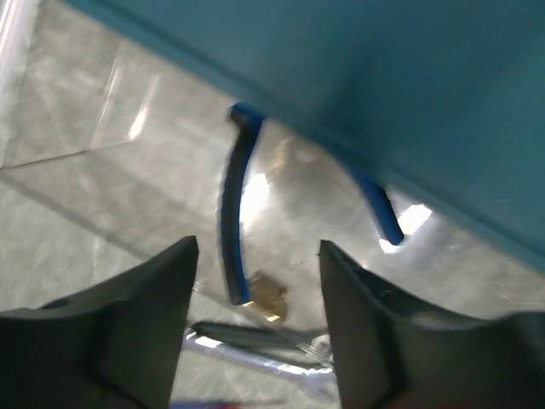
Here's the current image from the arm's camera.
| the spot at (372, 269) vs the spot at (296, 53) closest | spot at (296, 53) |
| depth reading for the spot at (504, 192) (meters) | 0.135 |
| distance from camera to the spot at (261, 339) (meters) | 0.361 |
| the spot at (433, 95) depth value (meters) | 0.130 |
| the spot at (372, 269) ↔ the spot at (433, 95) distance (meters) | 0.224 |
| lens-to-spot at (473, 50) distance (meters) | 0.123 |
